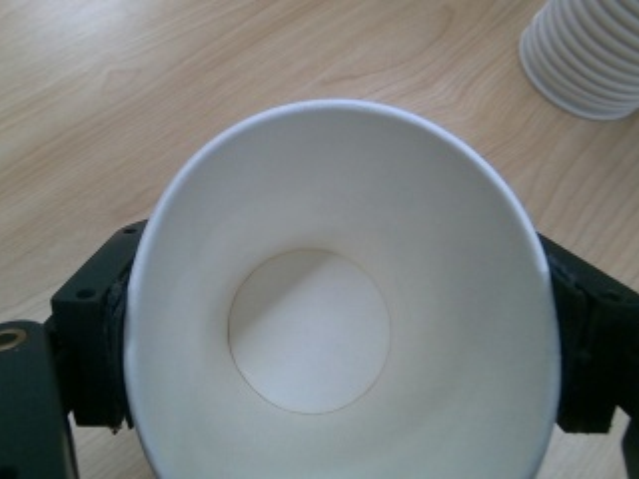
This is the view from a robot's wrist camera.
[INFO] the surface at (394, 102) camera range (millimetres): 216
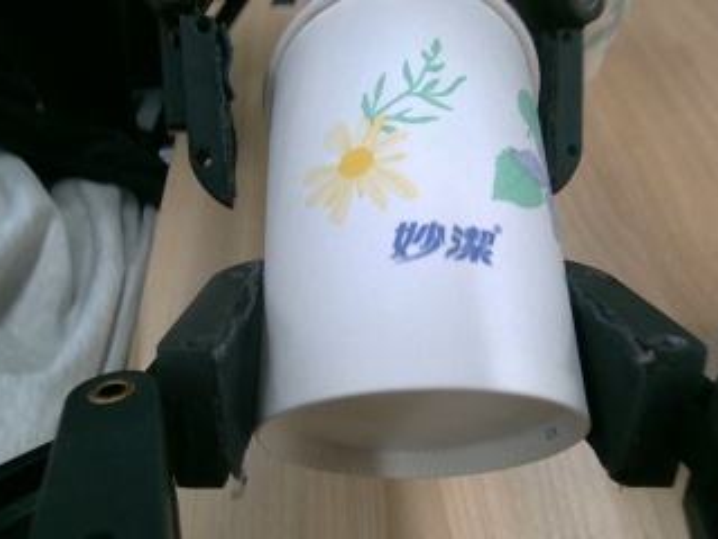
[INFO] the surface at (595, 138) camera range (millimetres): 290
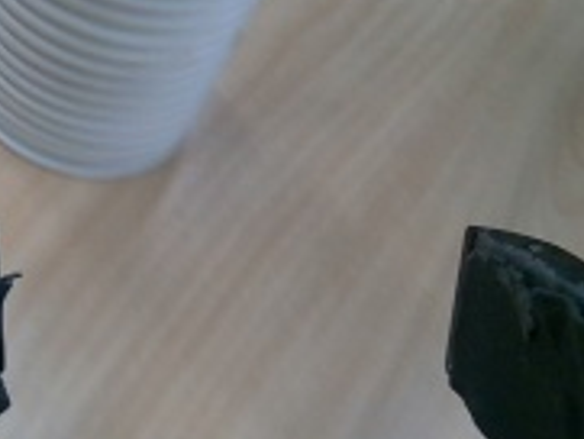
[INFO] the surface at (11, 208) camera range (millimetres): 180
